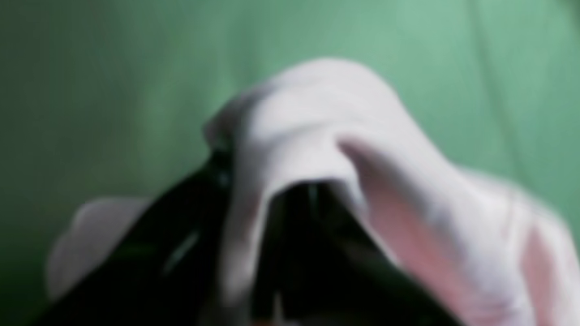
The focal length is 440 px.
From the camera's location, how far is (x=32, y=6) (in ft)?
0.856

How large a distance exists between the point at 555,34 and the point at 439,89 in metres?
0.177

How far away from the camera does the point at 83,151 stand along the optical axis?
25.6cm

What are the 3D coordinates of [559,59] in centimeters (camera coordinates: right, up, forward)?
(26.8, 10.2, 47.3)

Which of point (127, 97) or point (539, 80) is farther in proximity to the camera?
point (539, 80)

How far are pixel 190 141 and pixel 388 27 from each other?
0.658 ft

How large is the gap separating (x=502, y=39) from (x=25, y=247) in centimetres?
43.7

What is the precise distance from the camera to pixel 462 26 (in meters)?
0.422

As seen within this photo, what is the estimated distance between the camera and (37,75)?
9.98 inches

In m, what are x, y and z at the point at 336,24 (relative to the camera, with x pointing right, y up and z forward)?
(0.035, 0.108, 0.360)

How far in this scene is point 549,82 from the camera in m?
0.458

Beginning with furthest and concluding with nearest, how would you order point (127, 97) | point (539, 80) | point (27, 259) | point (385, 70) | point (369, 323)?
point (539, 80)
point (385, 70)
point (127, 97)
point (27, 259)
point (369, 323)

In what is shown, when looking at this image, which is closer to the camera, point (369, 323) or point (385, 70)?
point (369, 323)

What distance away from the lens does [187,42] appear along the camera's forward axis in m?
0.301

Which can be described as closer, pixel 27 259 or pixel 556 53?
pixel 27 259

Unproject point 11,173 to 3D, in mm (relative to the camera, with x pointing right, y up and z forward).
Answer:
(-158, -6, 236)

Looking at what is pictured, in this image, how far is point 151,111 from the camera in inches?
10.99

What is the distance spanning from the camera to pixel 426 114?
381 mm

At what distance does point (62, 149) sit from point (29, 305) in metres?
0.090

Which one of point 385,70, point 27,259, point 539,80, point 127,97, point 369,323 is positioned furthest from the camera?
point 539,80

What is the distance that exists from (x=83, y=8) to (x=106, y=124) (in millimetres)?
77

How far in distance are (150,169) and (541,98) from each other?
14.87 inches

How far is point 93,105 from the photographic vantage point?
10.39 inches
